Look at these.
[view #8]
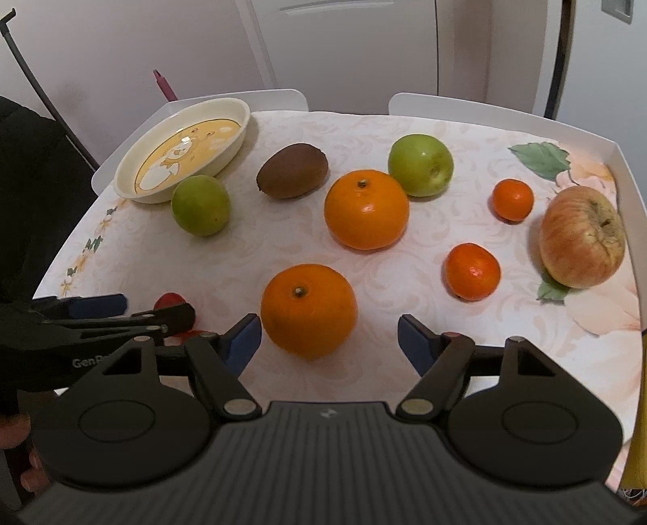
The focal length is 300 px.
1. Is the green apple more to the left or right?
Right.
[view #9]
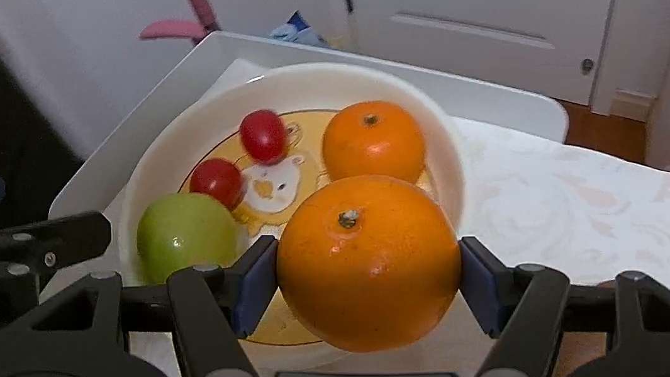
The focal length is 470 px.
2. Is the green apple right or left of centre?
Left.
